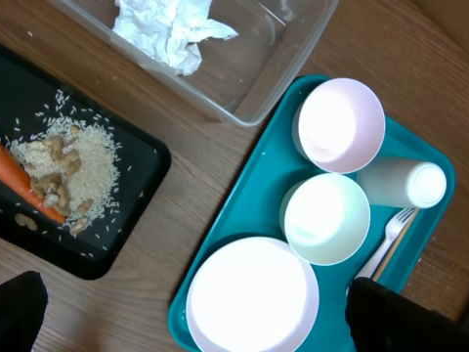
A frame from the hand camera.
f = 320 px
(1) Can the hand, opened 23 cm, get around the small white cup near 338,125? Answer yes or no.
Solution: yes
